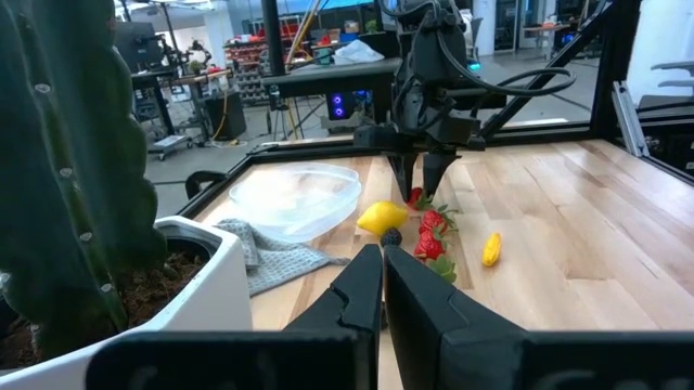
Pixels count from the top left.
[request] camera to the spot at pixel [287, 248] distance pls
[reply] Approximately 435 mm
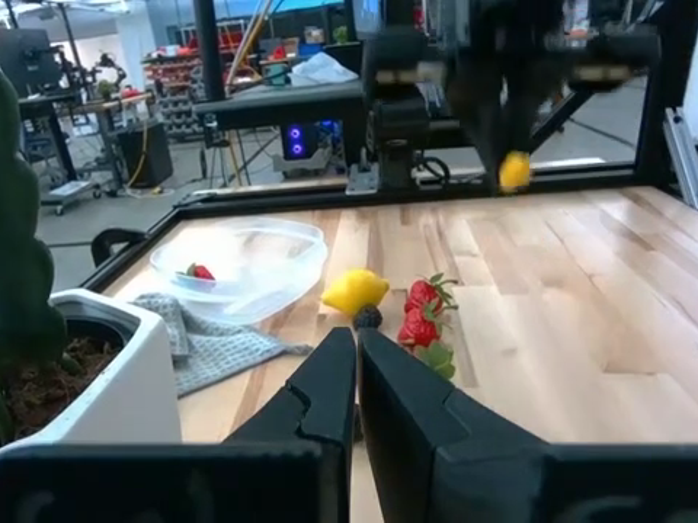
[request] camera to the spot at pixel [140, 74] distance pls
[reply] Approximately 4204 mm
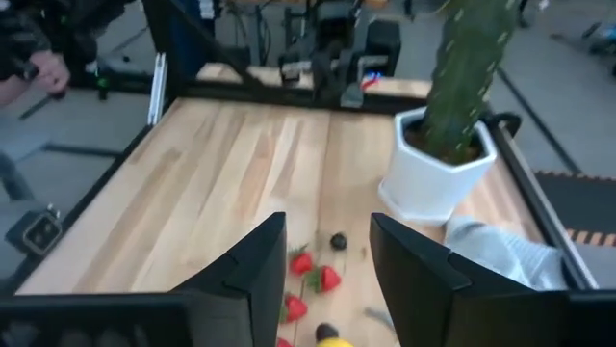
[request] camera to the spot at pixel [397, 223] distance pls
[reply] Approximately 96 mm
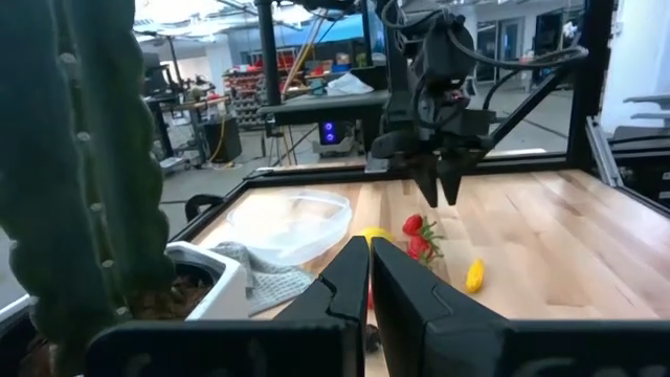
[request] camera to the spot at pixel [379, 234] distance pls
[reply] Approximately 451 mm
